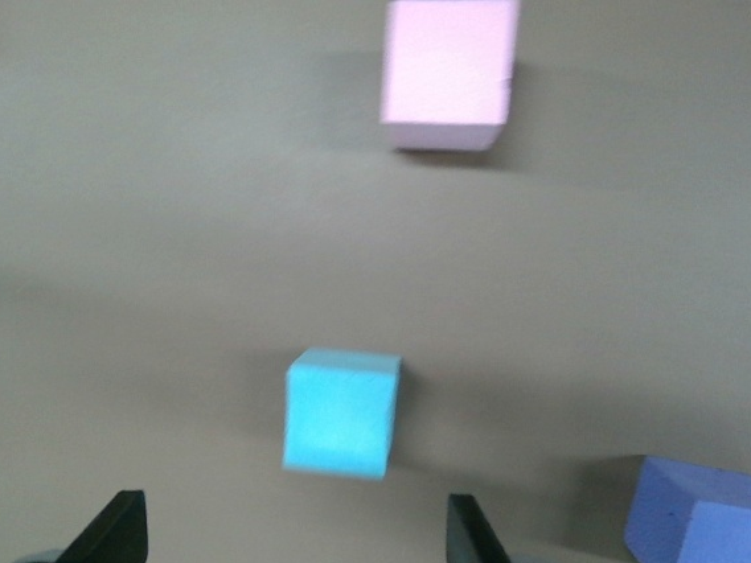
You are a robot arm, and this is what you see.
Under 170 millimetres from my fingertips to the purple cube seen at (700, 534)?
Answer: No
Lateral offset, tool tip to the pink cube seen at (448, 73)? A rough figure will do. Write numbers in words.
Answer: Right sixty-nine millimetres
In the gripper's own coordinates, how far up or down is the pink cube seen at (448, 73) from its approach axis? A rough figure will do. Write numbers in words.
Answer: Up one hundred seventy-two millimetres
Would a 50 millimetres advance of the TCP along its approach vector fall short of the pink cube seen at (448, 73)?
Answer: Yes
